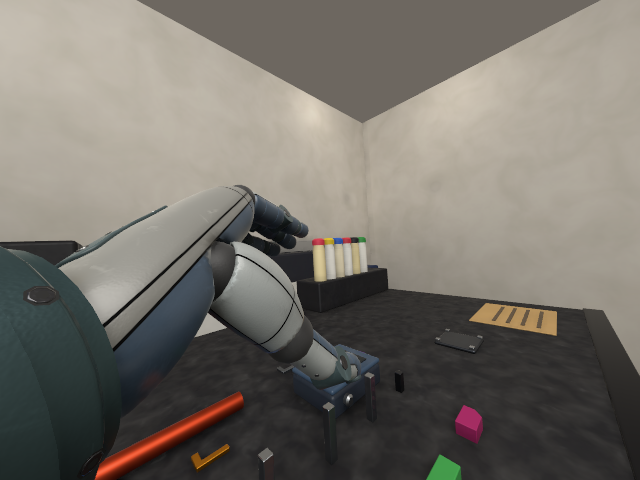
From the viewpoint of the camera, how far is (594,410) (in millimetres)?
455

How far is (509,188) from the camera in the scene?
2288mm

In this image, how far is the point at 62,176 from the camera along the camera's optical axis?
135.0cm

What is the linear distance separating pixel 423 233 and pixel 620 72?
1959 mm

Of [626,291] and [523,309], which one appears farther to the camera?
[626,291]

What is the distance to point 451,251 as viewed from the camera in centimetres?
268.4

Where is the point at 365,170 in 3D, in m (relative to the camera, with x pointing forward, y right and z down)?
(3.518, 0.702, -1.072)

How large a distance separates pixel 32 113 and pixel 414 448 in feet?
7.43

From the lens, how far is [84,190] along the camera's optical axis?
1409 millimetres

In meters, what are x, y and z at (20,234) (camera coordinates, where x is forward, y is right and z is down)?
(1.233, -1.619, -0.030)

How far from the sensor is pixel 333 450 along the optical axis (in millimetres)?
377

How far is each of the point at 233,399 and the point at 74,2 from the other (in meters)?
2.45

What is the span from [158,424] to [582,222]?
118.87 inches

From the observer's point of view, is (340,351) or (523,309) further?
(523,309)

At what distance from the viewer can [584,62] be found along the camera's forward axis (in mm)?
1914

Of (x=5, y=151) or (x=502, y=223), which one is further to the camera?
(x=502, y=223)

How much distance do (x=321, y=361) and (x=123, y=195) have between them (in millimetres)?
1980

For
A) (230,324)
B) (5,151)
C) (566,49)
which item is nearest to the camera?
(230,324)

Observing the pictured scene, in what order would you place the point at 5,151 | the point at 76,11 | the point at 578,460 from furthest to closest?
the point at 76,11 > the point at 5,151 > the point at 578,460

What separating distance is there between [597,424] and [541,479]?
20.9 centimetres

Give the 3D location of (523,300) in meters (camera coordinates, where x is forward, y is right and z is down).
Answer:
(2.236, 1.995, 0.593)

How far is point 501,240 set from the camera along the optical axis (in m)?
2.35

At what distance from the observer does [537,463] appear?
1.174 feet
